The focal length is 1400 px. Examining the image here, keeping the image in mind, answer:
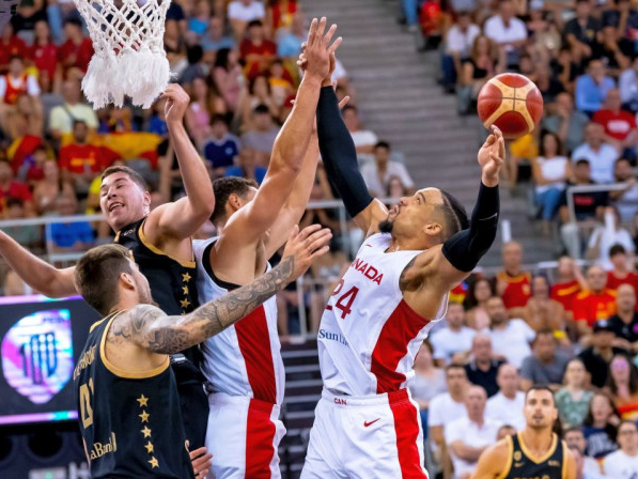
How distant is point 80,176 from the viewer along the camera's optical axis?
15094 mm

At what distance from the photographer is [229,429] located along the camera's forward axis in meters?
6.80

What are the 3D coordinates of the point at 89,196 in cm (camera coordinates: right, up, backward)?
(-242, 46, -1473)

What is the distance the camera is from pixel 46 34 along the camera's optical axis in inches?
658

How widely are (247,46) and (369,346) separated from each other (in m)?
11.4

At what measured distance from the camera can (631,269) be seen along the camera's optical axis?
49.2ft

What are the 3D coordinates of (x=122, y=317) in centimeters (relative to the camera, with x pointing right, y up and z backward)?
(-81, -32, -573)

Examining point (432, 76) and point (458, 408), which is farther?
point (432, 76)

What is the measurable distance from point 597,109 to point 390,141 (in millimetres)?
2685

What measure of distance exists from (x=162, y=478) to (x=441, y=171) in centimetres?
1226

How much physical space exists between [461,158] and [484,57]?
1350 mm

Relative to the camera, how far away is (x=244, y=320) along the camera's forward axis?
271 inches

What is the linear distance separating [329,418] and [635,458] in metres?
5.94

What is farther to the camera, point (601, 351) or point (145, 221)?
point (601, 351)

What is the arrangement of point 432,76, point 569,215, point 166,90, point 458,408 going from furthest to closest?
point 432,76 > point 569,215 > point 458,408 > point 166,90

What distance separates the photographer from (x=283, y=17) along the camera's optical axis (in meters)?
18.4

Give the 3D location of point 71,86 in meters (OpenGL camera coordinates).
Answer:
(-2.80, 1.73, -15.77)

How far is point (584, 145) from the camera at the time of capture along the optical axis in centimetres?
1688

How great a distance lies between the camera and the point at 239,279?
6.85m

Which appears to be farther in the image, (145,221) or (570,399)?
(570,399)

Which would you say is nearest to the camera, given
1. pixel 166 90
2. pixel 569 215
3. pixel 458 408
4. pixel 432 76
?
pixel 166 90

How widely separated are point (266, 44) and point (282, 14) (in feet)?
2.75

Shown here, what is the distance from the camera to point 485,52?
1804cm
